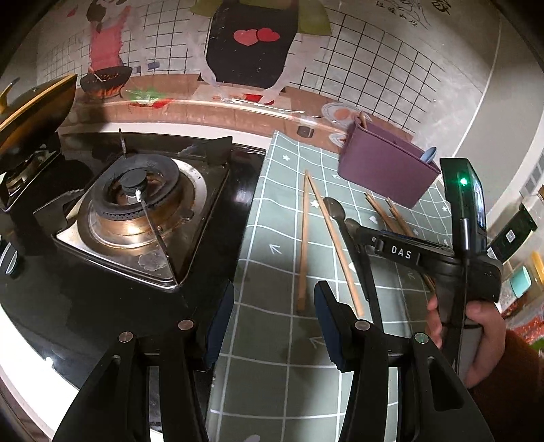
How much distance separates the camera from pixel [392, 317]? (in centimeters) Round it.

19 centimeters.

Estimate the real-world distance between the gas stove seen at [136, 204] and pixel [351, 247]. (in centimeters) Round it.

25 centimeters.

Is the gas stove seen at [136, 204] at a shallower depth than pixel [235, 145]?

Yes.

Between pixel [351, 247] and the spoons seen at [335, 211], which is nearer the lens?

Pixel [351, 247].

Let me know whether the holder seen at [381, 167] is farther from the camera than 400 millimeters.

No.

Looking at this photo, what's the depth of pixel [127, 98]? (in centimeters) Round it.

34 centimeters.

